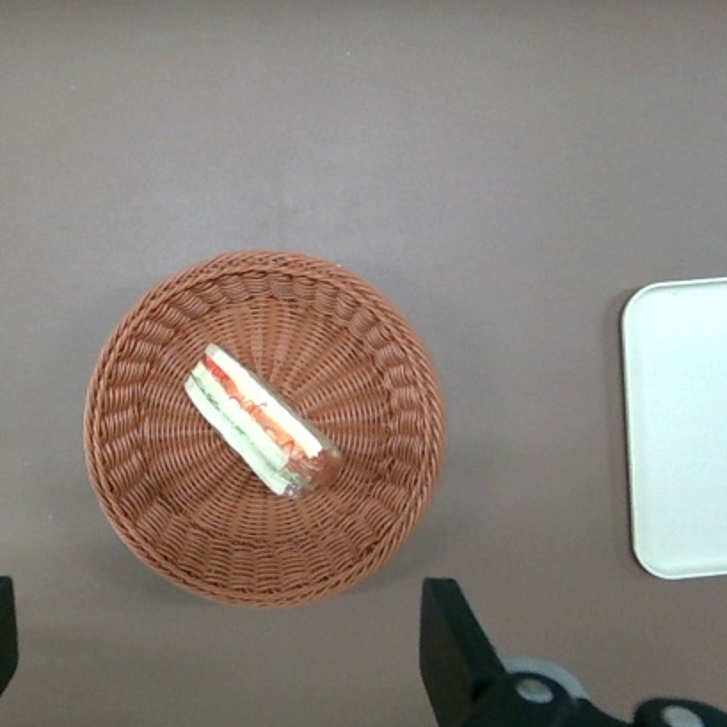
The basket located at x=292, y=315: nearer than 0.2 m to the end effector's fingertips? True or false?
False.

